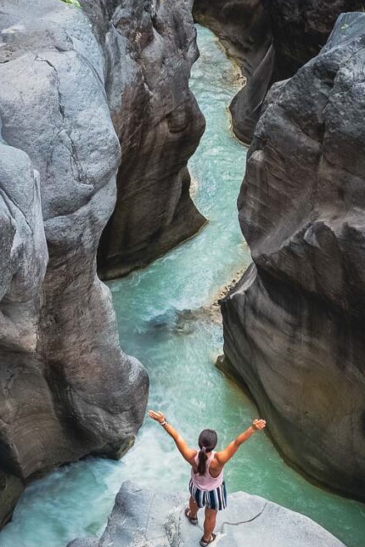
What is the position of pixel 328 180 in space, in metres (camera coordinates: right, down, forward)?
(1.71, -1.08, 8.96)

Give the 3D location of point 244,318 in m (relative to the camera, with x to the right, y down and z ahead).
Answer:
(0.92, 0.66, 11.40)

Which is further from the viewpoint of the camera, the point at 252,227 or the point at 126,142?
the point at 126,142

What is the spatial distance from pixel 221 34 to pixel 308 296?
49.0 ft

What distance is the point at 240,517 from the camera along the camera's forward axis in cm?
719

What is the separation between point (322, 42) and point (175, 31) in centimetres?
458

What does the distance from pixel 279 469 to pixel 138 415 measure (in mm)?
2094

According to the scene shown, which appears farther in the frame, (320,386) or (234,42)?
(234,42)

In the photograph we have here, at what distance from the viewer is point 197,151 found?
18420 mm

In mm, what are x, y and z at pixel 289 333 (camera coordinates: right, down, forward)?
(1465, 814, 10583)

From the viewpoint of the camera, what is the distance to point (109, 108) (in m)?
10.3

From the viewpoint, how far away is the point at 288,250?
9.66m

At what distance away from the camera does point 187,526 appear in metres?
7.04

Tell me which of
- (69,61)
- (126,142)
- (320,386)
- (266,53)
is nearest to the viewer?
(69,61)

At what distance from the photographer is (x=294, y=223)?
9756mm

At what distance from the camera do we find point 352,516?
1017 cm

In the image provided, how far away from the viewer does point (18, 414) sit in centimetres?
960

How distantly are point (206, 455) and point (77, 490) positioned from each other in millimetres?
4313

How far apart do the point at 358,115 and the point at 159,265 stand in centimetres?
737

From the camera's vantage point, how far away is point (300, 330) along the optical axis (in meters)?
10.4

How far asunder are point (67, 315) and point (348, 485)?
4.35 meters

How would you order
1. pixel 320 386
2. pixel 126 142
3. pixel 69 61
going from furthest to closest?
pixel 126 142 → pixel 320 386 → pixel 69 61
